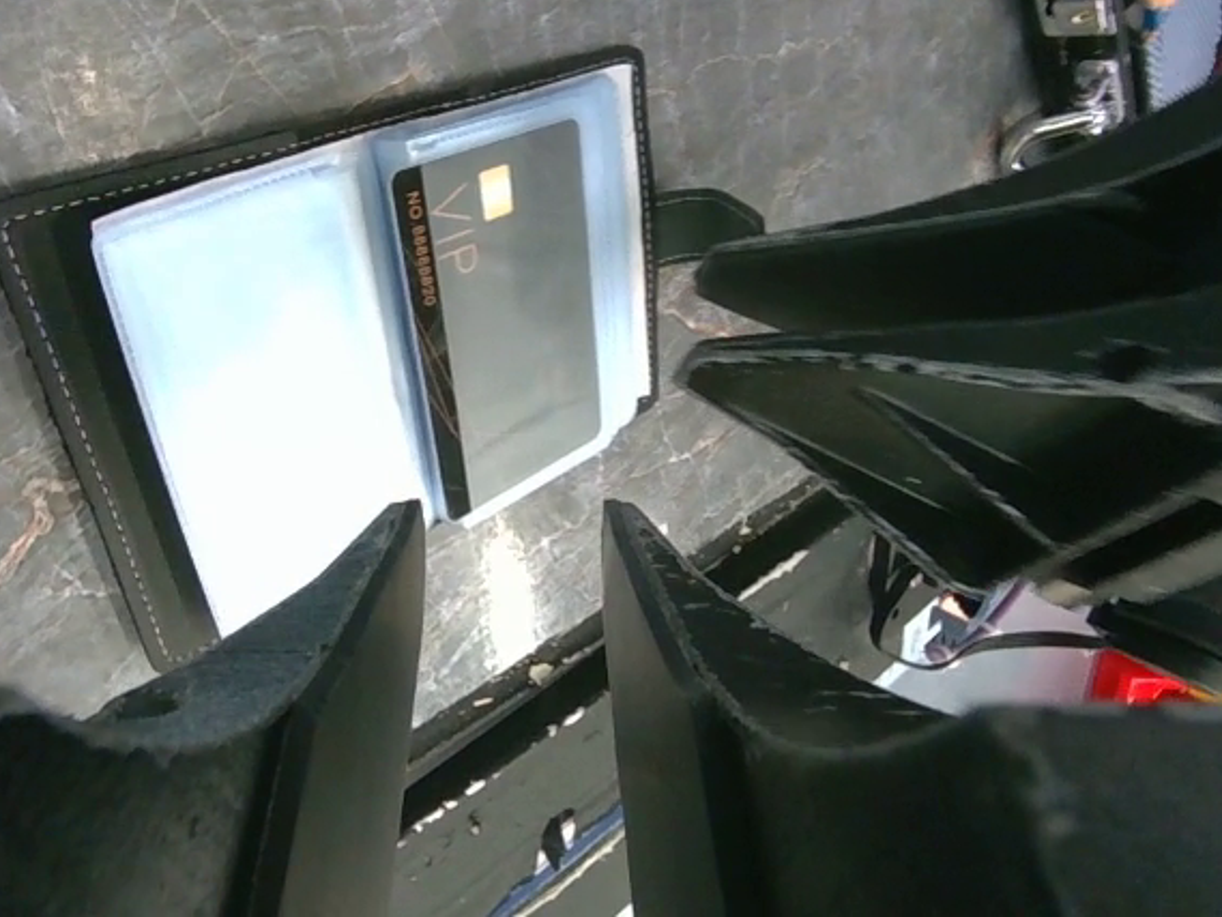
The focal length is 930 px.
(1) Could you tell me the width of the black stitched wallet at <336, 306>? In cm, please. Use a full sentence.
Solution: Width-wise, the black stitched wallet at <336, 306> comes in at 9.6 centimetres.
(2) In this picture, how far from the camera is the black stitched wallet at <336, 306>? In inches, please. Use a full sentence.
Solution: The black stitched wallet at <336, 306> appears at a camera distance of 7.6 inches.
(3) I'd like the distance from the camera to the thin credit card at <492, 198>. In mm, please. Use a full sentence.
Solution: Looking through the camera, the thin credit card at <492, 198> is about 205 millimetres away.
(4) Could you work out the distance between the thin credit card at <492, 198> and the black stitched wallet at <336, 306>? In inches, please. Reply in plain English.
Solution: Straight-line distance, the thin credit card at <492, 198> to the black stitched wallet at <336, 306>: 1.7 inches.
